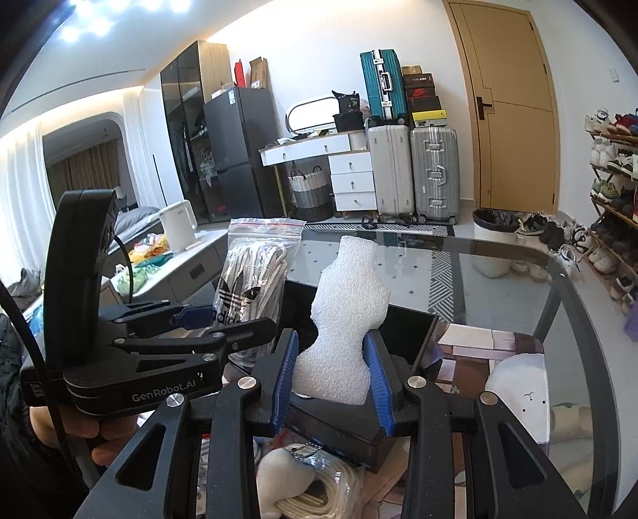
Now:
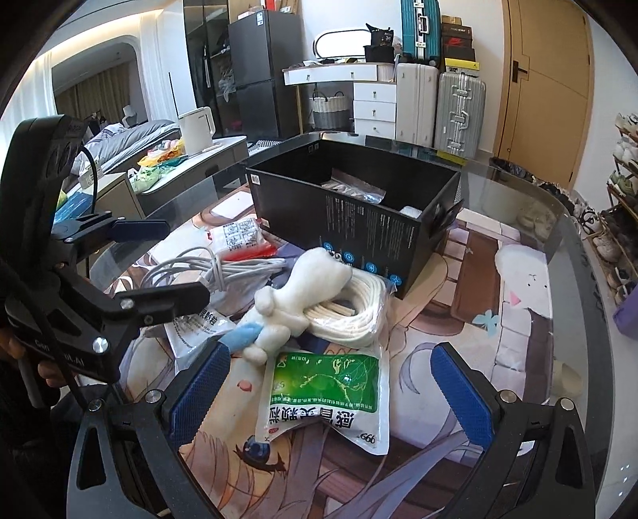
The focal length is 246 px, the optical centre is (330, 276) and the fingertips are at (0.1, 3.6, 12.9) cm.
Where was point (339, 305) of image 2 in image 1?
[308, 494]
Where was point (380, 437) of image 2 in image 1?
out of view
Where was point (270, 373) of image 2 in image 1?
out of view
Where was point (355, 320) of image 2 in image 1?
[323, 512]
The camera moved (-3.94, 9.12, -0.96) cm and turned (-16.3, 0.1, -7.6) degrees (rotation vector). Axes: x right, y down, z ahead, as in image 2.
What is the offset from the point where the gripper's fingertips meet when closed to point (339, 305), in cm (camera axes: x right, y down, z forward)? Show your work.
Same point in image 1: (308, 494)
Lens distortion: too large to triangulate
Estimated depth ≈ 16.8 cm
Right of the camera = (x − centre x) × depth / focal length = (339 − 330) × 16.8 / 246 = 0.6 cm
Down from the camera = (y − centre y) × depth / focal length = (305 − 276) × 16.8 / 246 = 2.0 cm
From the fingertips = (right, down, depth) − fingertips = (0.6, 2.0, 16.8) − (0.1, 3.6, 12.9) = (0.5, -1.6, 3.9) cm
Would closing now pinch that exact spot? no
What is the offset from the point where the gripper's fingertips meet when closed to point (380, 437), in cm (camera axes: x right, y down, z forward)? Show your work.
Same point in image 1: out of view, so can't triangulate
Estimated depth ≈ 11.0 cm
Right of the camera ≈ 2.7 cm
Down from the camera ≈ 8.7 cm
From the fingertips = (right, down, depth) − fingertips = (2.7, 8.7, 11.0) − (0.1, 3.6, 12.9) = (2.6, 5.1, -1.9) cm
Would closing now pinch that exact spot? no
